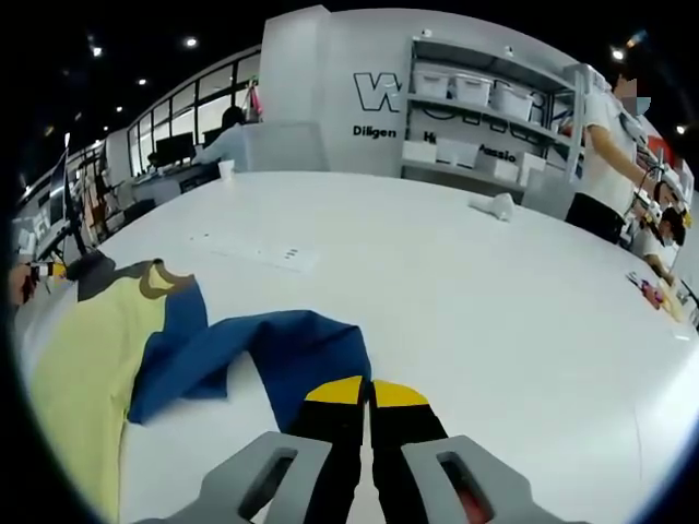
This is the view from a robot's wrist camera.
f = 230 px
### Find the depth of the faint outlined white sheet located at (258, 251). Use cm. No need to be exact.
32 cm

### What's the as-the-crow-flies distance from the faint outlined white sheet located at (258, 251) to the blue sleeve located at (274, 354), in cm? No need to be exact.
19 cm

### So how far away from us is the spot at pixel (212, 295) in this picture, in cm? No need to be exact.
23 cm

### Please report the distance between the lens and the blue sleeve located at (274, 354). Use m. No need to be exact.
0.17 m

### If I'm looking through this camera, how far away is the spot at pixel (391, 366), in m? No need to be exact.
0.18 m

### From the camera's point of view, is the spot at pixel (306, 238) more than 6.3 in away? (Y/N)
Y

